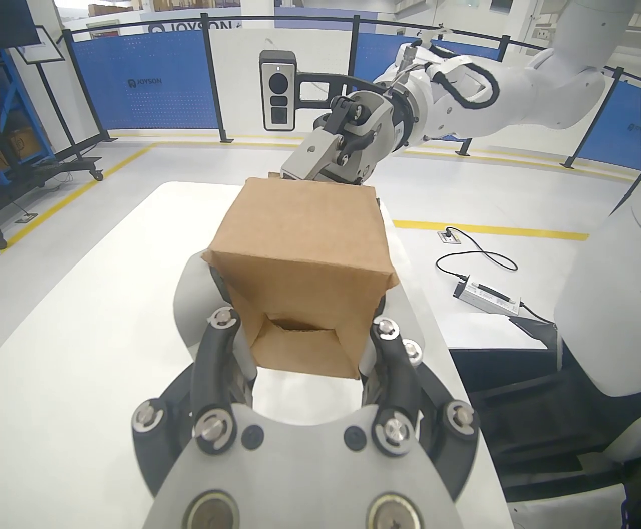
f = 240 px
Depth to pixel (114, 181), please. 202 cm
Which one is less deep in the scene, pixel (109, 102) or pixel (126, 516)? Pixel (126, 516)
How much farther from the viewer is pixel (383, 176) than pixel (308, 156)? 218 cm
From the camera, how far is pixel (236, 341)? 9 cm
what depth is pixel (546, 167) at 275 cm
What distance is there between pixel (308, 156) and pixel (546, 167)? 411 cm
